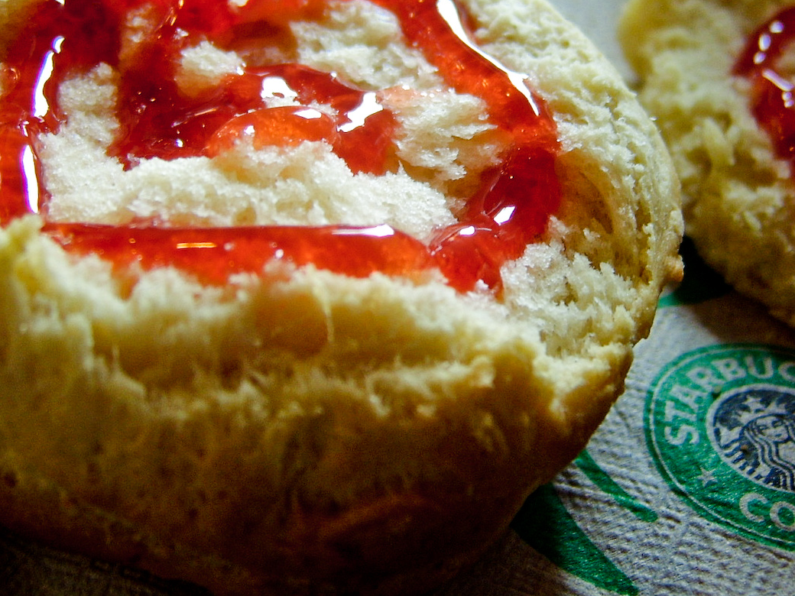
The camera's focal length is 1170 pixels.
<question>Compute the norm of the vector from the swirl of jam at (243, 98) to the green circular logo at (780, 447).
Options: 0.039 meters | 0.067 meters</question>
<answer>0.067 meters</answer>
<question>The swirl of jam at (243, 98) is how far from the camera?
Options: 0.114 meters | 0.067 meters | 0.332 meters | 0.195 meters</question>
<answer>0.114 meters</answer>
